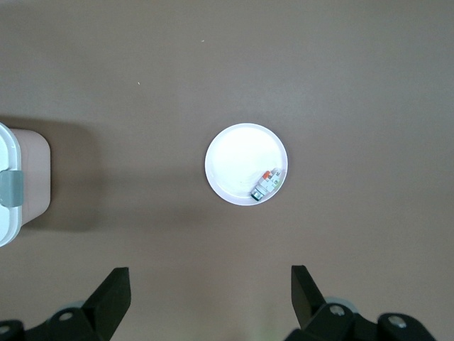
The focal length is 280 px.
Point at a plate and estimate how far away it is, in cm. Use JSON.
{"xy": [246, 149], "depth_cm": 62.0}
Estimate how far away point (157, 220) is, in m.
0.645
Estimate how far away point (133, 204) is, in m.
0.639
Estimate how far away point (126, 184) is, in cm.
63.3
